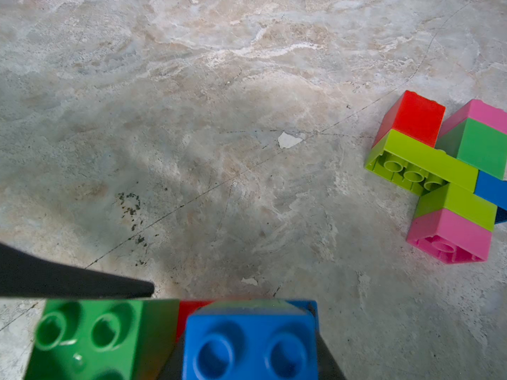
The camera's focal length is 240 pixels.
[INFO] remaining TCP advance to the small white scrap located at (288, 141) (metres): 0.14
[INFO] the dark green lego brick located at (474, 142) lateral side vs the fingertips: right
[INFO] the small white scrap located at (288, 141) lateral side vs the fingertips: right
[INFO] TCP to the dark green lego brick located at (474, 142) along tool axis (metres): 0.12
[INFO] fingertip distance (the blue brick located at (249, 345)) (metres): 0.04
[INFO] gripper-frame up/down to the dark green lego brick located at (474, 142) (metres; count down as positive): -0.03
